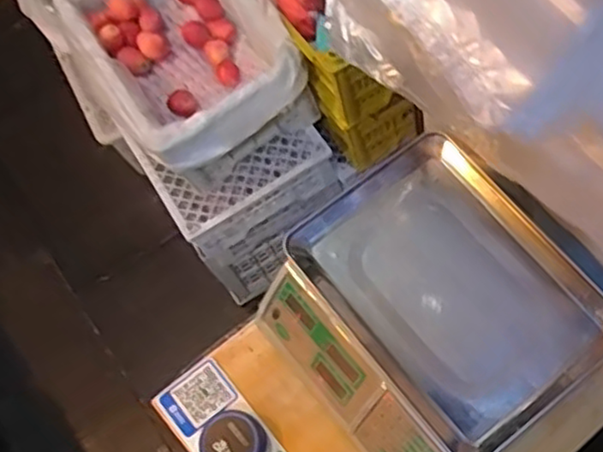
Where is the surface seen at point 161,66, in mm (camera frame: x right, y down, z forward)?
(-225, -266, 1289)

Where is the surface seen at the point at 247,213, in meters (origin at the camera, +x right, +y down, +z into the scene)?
(-0.086, -0.016, 1.255)

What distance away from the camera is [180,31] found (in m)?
1.293

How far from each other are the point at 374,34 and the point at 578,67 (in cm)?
25.3

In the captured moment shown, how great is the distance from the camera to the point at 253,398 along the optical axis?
0.865m

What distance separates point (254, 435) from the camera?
2.716ft

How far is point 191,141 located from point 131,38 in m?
0.262

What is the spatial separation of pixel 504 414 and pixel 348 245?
0.260 m

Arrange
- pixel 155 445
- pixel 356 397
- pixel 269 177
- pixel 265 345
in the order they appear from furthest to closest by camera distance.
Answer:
1. pixel 155 445
2. pixel 269 177
3. pixel 265 345
4. pixel 356 397

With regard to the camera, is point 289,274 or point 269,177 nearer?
point 289,274

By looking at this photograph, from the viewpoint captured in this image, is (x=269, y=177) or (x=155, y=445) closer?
(x=269, y=177)

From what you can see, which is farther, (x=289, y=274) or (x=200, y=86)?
(x=200, y=86)

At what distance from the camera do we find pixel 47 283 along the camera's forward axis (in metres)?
1.832

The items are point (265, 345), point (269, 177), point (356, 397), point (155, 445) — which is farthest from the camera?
point (155, 445)

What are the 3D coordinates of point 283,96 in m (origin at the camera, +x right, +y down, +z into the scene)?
(-0.017, -0.198, 1.123)

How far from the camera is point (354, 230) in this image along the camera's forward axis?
78.0 centimetres

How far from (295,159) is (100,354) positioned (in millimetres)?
808

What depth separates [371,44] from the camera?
56.0cm

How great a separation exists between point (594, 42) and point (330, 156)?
3.088 feet

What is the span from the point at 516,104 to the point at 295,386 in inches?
22.38

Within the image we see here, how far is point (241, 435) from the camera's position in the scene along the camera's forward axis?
830 mm

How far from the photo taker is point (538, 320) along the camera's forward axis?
68.8cm

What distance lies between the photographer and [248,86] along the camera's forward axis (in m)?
1.123
